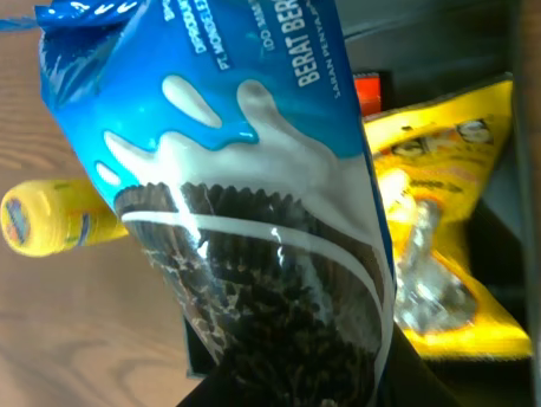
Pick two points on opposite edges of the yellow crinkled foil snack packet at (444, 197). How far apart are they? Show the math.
Actual size ≈ 13.8 cm
Endpoints: (438, 101), (456, 357)
Size in the image = √((456 − 438)² + (357 − 101)²) = 257 px
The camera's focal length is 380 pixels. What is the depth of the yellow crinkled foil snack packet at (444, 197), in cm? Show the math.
Depth = focal length × actual size ÷ size in the image = 380 × 13.8 ÷ 257 = 20.4 cm
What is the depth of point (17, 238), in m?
0.278
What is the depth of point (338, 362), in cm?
6.1
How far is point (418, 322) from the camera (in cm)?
20.3
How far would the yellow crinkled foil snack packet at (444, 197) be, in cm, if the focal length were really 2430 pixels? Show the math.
Depth = focal length × actual size ÷ size in the image = 2430 × 13.8 ÷ 257 = 130.5 cm
